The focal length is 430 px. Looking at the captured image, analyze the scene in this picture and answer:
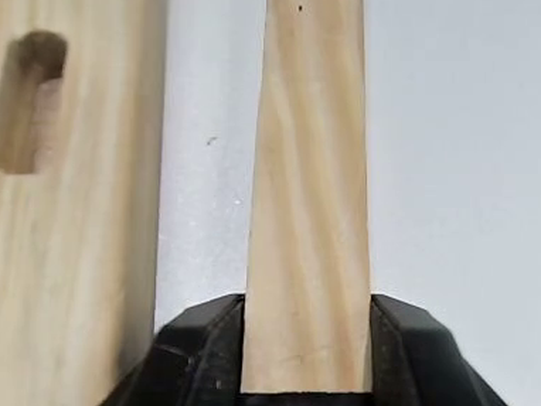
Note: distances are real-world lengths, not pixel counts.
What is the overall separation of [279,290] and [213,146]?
0.143ft

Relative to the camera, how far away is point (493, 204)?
0.100m

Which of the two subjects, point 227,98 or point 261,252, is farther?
point 227,98

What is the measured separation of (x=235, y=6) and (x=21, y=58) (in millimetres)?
55

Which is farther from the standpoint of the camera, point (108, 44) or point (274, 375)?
point (108, 44)

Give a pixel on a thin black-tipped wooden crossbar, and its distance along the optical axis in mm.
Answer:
(305, 170), 97 mm

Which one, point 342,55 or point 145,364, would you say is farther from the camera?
point 342,55

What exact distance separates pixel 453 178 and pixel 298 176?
0.039 m

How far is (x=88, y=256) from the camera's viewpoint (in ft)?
0.273

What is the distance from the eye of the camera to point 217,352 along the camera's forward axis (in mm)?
68

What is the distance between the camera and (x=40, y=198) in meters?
0.089

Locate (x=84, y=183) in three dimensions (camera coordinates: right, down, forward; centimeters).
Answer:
(-3.6, -0.3, 9.0)

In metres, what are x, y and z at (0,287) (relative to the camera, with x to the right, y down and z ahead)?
(-0.048, 0.016, 0.081)

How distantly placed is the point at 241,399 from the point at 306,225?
38 millimetres

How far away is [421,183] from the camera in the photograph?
10.3 cm

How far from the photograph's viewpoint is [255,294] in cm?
8.6

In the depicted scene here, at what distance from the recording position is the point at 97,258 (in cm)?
8.3

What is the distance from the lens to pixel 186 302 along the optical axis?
9.5 centimetres
